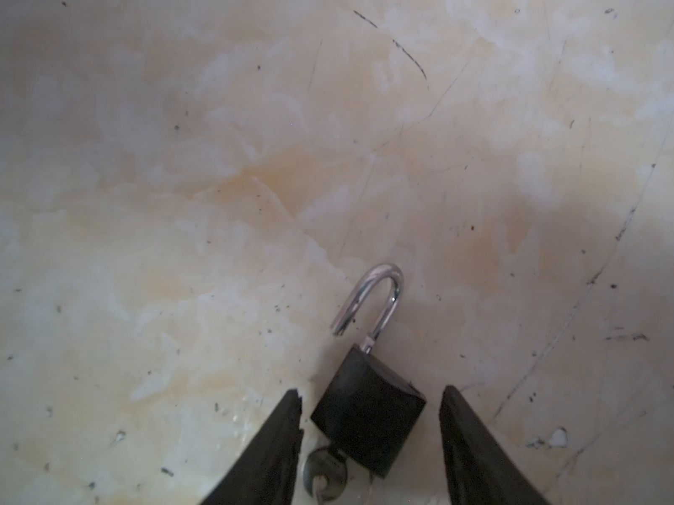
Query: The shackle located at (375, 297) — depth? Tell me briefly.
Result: 11.4 centimetres.
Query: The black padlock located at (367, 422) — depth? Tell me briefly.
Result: 9.7 centimetres.
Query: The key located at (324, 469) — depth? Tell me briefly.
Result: 10.6 centimetres.
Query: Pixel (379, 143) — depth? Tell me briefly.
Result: 12.2 centimetres.
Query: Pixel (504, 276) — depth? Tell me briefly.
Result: 10.7 centimetres.
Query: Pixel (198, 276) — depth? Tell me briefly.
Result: 12.6 centimetres.
